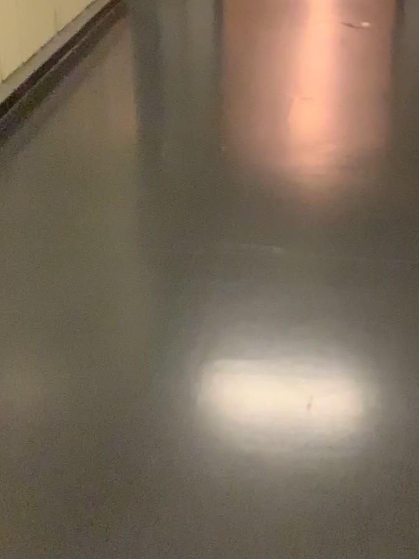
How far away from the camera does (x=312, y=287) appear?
296 cm

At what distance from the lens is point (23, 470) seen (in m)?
2.23

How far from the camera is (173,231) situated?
333 cm

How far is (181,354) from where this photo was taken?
266 centimetres

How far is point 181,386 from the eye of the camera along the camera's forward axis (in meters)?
2.53

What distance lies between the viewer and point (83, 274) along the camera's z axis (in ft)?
10.1

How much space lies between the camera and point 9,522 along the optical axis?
209 cm

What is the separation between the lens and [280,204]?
3.52m

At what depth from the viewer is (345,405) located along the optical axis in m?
2.44

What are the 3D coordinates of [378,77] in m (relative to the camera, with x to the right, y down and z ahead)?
(0.84, -1.00, 4.87)
